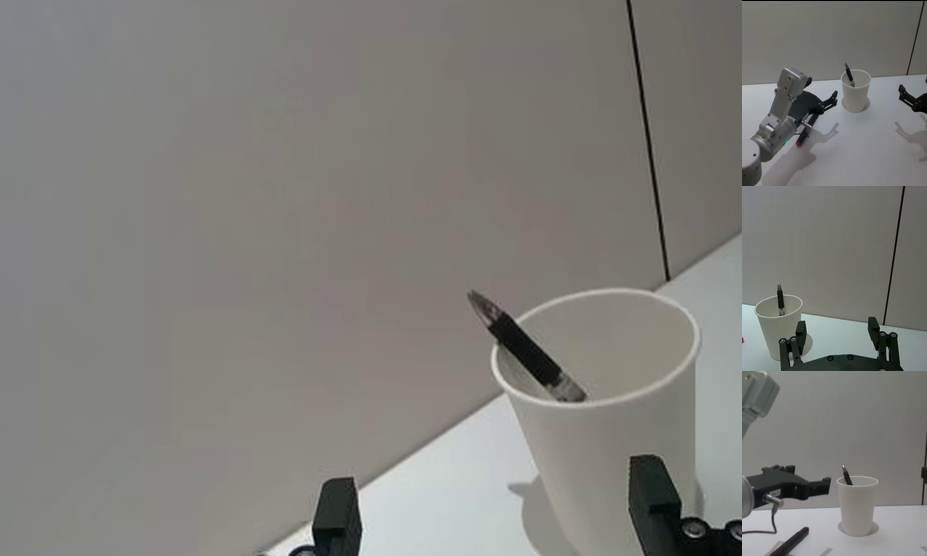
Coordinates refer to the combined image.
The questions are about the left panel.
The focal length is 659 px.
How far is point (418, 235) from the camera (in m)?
0.398
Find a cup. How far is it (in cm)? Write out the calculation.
Position in the image: (599, 431)
Edge pixels: (522, 433), (694, 433)
Apparent size = 694 - 522 = 172 px
Physical size ≈ 7.1 cm
Distance from the camera = focal length * physical size / apparent size = 659 * 7.1 / 172 = 27.2 cm
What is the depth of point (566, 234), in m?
0.470
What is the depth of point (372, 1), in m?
0.350
